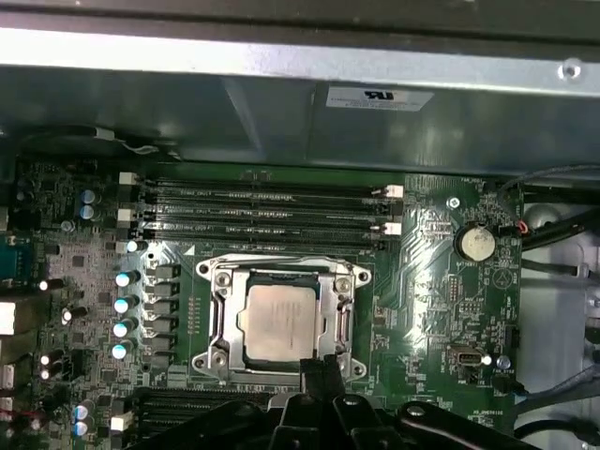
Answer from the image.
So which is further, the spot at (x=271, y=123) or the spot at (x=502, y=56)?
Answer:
Looks like the spot at (x=271, y=123).
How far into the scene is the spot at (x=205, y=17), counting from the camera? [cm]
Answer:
The camera is 7.1cm from the spot at (x=205, y=17).
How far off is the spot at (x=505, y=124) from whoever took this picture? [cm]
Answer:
It's 12.7cm away.
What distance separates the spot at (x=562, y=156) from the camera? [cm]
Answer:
Close to 16.8cm.
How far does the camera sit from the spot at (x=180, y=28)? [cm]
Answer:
It's about 7.1cm away.
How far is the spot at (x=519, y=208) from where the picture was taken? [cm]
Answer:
It's about 22.2cm away.
